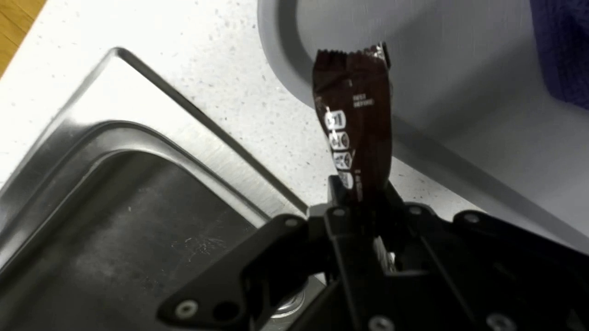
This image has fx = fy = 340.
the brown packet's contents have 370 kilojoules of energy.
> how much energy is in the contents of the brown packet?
the contents of the brown packet have 370 kilojoules of energy.
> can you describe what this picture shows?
a black gripper holds a dark brown wrapper above a speckled white counter, with a metal sink on the left and a grey tray with a purple cloth on the right.
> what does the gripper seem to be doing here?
moving a brown packet
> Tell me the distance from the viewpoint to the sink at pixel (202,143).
24.2 centimetres
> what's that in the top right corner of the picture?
a dark purple cloth
